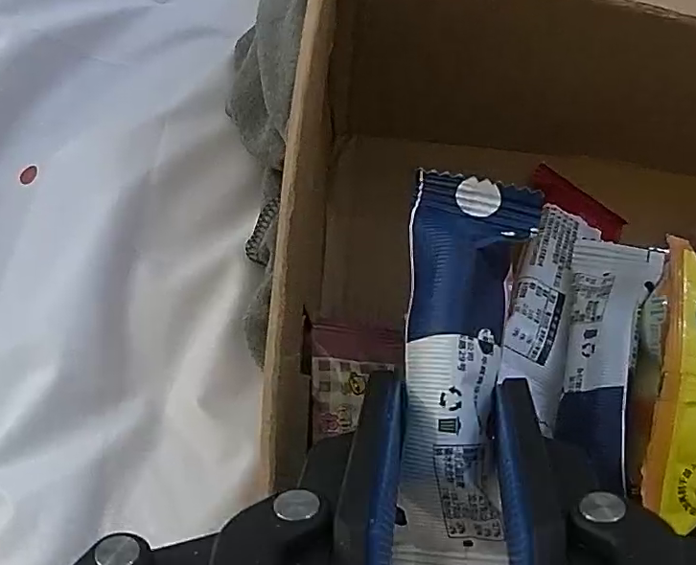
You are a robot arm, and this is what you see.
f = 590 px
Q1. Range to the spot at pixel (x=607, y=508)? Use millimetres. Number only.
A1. 74

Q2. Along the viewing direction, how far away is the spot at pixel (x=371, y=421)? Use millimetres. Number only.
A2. 101

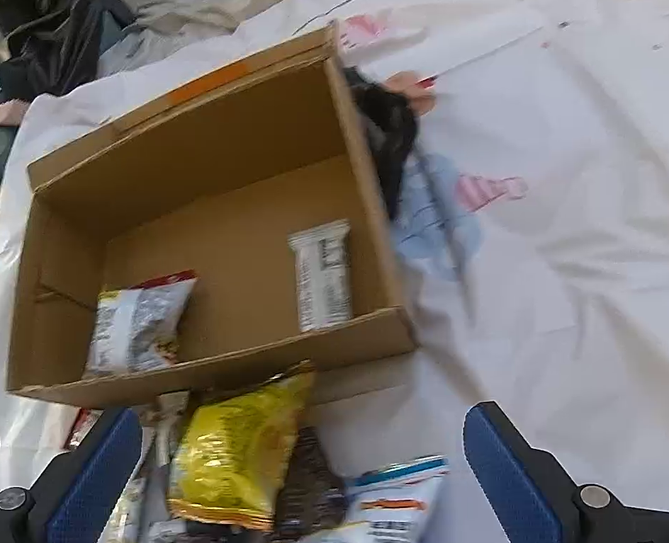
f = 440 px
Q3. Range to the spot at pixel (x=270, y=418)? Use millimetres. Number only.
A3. 220

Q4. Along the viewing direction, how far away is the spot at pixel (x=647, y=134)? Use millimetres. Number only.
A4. 251

